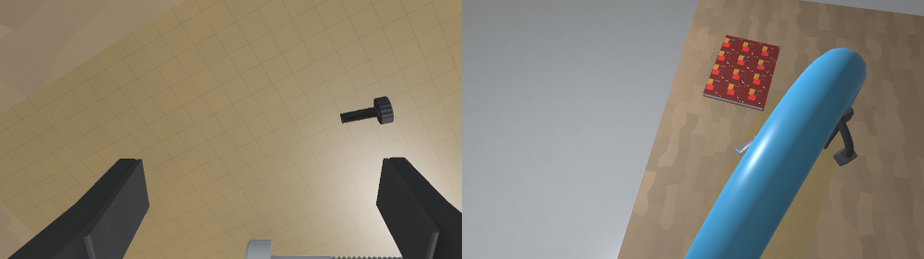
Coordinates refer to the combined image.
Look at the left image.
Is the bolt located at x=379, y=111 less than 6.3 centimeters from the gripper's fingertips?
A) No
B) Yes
A
